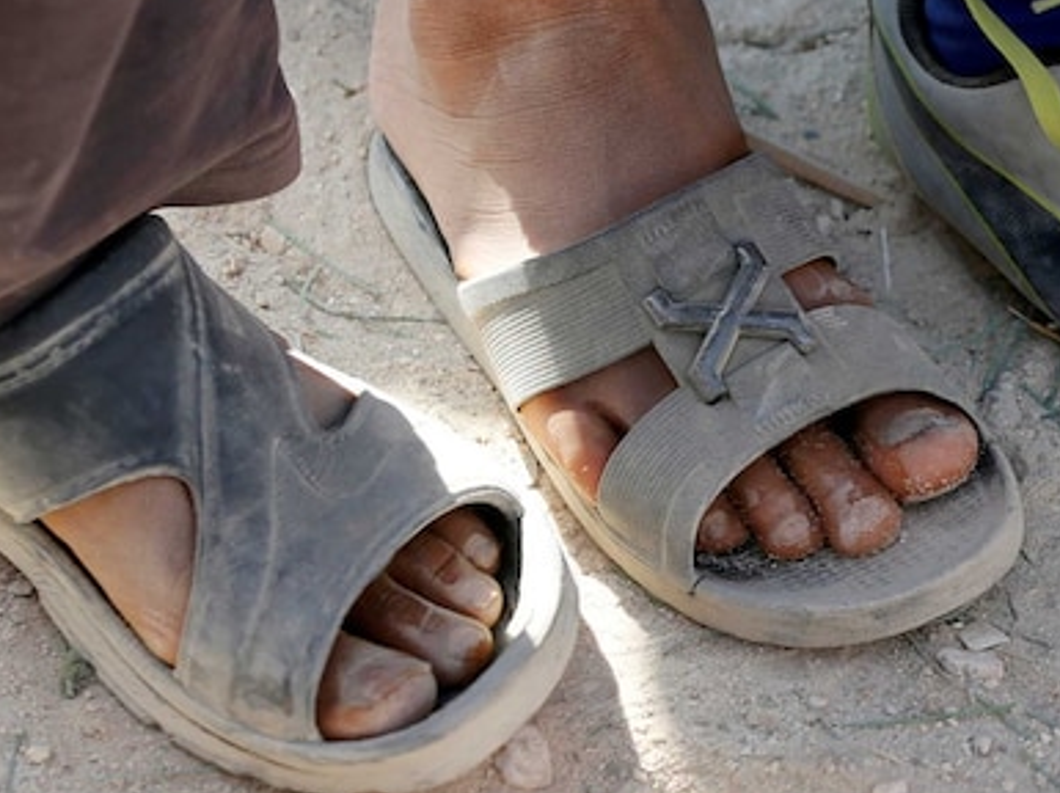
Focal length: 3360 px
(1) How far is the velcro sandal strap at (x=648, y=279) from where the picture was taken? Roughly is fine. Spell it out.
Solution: Eight hundred twenty-six millimetres
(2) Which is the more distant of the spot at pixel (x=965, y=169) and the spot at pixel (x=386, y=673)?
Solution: The spot at pixel (x=965, y=169)
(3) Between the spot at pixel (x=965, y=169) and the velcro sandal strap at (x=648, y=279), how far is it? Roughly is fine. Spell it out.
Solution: Ninety-seven millimetres
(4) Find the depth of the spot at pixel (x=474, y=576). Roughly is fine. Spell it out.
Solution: Seven hundred eighty-three millimetres
